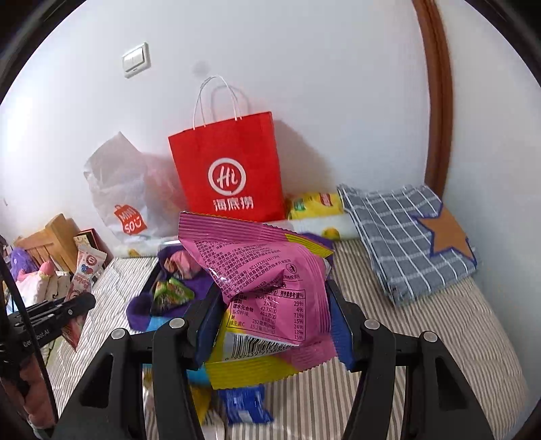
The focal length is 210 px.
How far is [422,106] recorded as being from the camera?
15.35 inches

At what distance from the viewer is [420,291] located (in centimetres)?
26.5

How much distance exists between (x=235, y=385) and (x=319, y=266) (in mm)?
79

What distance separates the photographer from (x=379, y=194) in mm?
466

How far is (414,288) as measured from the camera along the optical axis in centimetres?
27.1

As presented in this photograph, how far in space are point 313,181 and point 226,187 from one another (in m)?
0.24

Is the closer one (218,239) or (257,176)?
(218,239)

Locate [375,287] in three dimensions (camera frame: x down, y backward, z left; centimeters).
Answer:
(9.7, -32.1, -17.2)

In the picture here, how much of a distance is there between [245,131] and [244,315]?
0.36 meters

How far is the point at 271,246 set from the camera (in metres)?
0.11

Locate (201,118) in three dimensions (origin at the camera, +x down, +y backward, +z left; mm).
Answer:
(-274, -438, 181)

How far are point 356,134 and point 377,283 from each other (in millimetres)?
365

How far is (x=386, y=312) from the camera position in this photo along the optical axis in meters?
0.27

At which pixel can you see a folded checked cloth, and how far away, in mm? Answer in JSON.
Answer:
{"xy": [409, 234], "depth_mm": 370}

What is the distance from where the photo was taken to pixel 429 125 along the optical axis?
416 mm

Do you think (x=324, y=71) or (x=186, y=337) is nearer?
(x=186, y=337)

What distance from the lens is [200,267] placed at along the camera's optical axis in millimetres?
384

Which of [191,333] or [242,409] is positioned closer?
[191,333]
